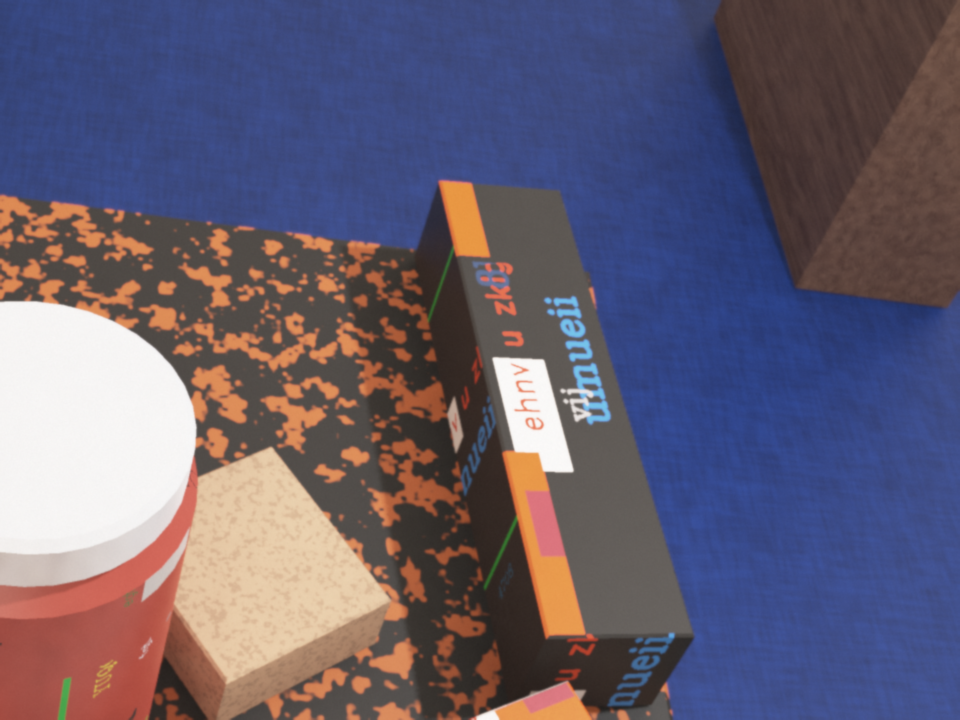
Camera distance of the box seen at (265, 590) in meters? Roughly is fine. 0.45 metres.
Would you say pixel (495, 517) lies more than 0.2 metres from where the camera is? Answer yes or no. Yes.
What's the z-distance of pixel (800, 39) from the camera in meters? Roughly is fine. 1.84 metres.
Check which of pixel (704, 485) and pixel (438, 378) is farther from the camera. Pixel (704, 485).
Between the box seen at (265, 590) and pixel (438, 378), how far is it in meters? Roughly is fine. 0.13 metres.
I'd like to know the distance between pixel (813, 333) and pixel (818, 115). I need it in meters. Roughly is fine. 0.24 metres.
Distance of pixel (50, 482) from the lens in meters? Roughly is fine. 0.32 metres.
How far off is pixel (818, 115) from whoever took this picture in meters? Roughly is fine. 1.77 metres.
